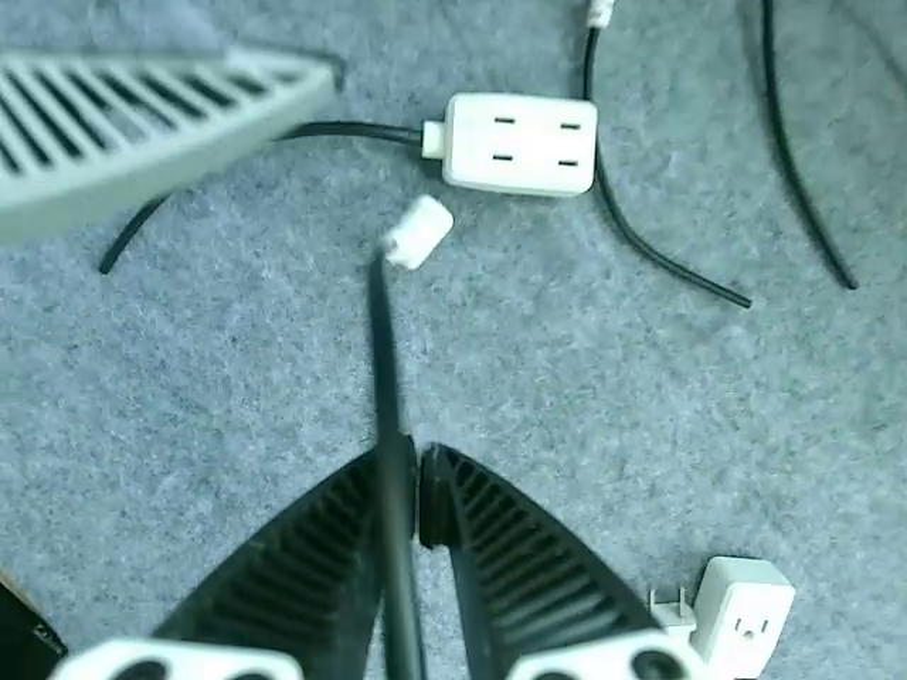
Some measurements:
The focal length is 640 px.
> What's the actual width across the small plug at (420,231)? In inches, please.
0.6 in
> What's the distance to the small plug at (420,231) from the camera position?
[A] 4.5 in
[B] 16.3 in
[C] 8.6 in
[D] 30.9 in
C
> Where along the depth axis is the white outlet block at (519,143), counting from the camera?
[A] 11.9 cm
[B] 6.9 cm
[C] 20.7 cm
C
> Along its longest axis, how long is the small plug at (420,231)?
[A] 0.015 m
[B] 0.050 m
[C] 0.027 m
C
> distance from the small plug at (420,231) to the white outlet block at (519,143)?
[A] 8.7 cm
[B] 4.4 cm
B
